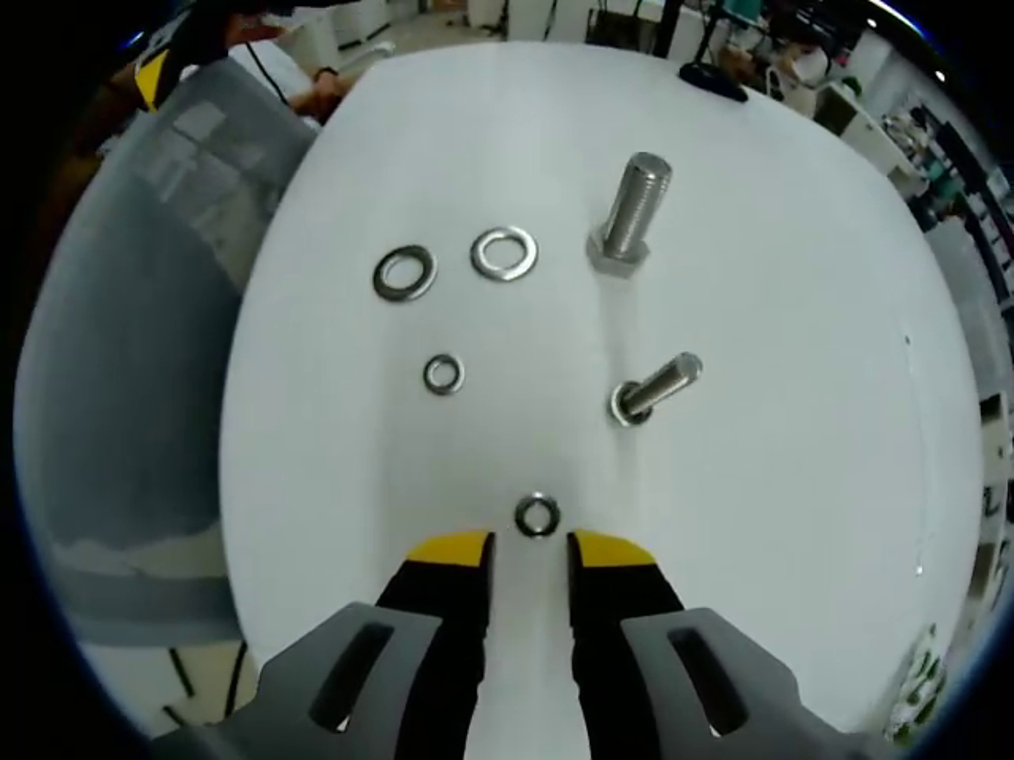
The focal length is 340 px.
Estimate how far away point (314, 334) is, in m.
0.156
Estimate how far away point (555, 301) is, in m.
0.158
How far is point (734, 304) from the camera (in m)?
0.159
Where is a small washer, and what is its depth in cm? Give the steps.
Pixel: (539, 513)
Opposite edges: (514, 515), (560, 515)
Span in pixels = 560 - 514 = 46 px
Physical span: about 1.9 cm
Depth = focal length * physical span / span in pixels = 340 * 1.9 / 46 = 14.0 cm
